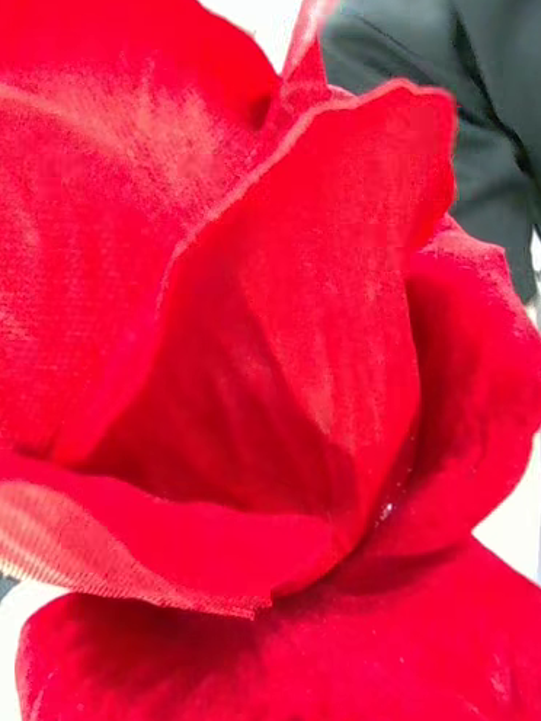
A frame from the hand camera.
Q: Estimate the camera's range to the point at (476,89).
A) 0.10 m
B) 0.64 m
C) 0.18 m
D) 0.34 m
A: D) 0.34 m
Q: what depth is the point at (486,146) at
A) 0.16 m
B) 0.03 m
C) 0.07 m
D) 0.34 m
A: D) 0.34 m
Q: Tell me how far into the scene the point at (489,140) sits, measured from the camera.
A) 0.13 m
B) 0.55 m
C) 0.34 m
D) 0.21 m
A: C) 0.34 m
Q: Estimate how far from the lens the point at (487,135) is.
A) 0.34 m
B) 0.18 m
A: A) 0.34 m
